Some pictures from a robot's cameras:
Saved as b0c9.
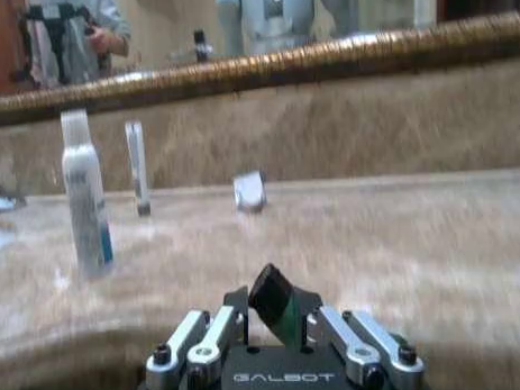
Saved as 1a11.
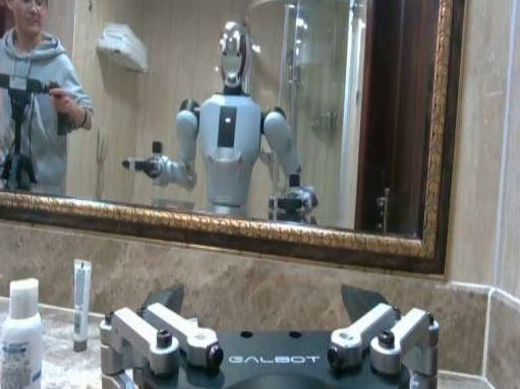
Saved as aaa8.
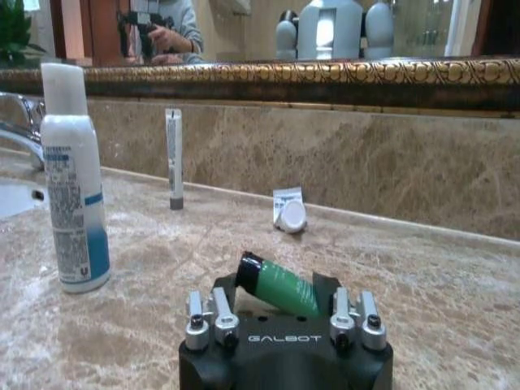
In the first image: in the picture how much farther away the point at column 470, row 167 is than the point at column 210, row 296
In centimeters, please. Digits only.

24.4

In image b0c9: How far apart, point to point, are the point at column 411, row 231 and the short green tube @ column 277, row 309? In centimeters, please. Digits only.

28.7

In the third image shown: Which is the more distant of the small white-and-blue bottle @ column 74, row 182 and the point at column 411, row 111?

point at column 411, row 111

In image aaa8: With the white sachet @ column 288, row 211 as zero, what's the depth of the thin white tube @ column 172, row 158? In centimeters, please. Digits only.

7.1

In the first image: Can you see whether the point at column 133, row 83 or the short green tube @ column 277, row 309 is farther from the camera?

point at column 133, row 83

